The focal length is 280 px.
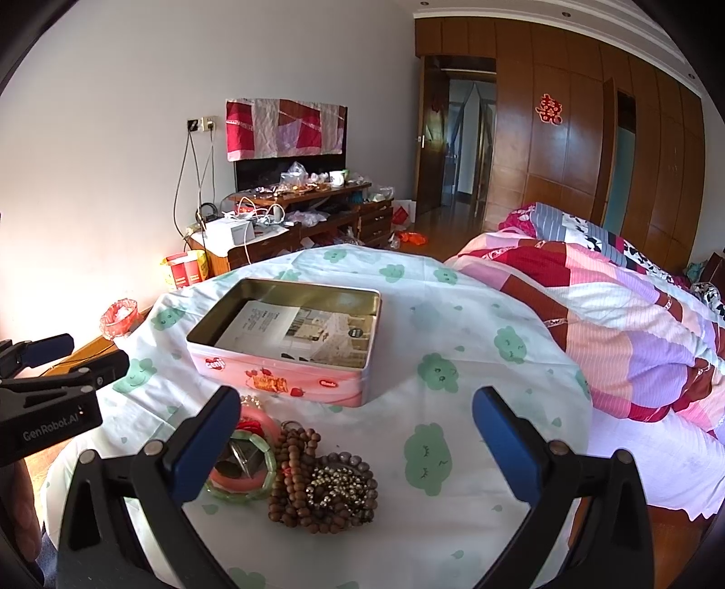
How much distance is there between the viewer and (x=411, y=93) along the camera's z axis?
7.570 ft

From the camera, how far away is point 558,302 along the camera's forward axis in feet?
1.599

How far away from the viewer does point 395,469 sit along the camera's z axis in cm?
19.7

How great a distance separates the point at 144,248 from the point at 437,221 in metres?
3.010

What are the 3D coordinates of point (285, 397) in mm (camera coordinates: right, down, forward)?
(-68, 87, 259)

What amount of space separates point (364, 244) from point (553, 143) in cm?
220.4

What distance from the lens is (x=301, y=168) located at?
4.783 feet

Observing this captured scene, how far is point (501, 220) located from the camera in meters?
2.603

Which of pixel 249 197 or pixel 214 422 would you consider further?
pixel 249 197

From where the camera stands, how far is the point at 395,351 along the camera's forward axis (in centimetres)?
32.0

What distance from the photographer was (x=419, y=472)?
19.2 cm

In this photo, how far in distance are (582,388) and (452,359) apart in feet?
0.600

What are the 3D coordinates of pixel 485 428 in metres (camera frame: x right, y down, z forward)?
(0.049, 0.045, 0.089)

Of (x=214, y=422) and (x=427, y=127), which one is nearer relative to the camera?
(x=214, y=422)

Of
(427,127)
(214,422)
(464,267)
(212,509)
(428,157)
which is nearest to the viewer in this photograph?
(214,422)

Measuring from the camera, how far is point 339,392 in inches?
9.55

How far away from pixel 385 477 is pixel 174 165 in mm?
1563
